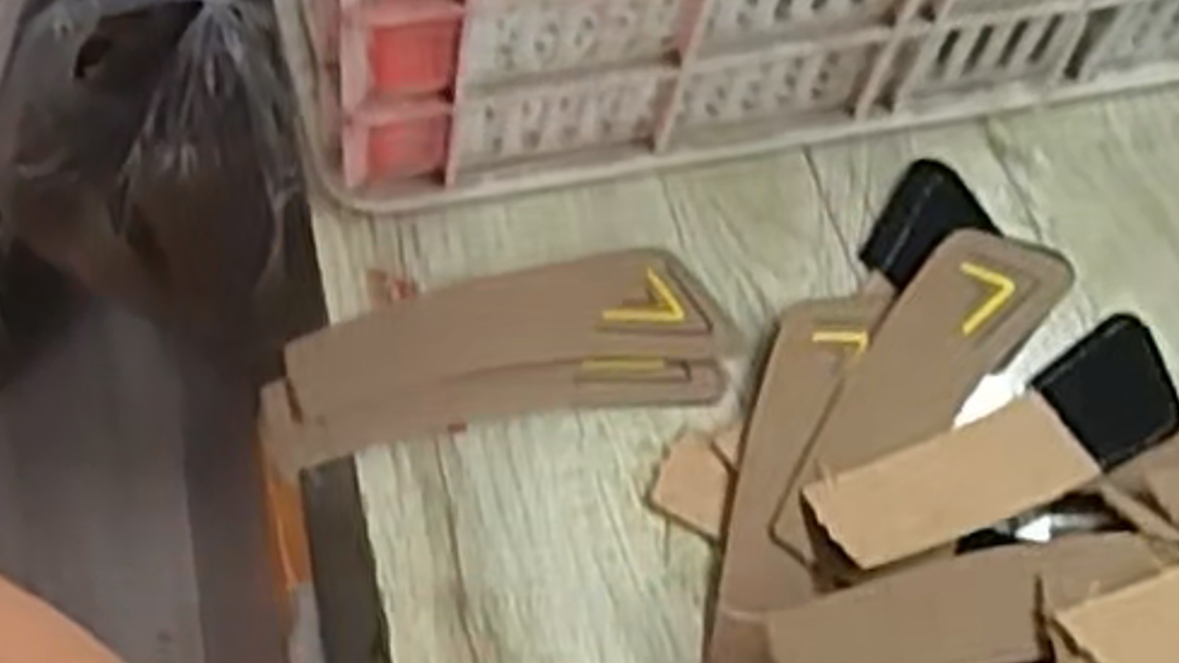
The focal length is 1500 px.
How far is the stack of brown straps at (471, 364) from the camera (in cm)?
51.3
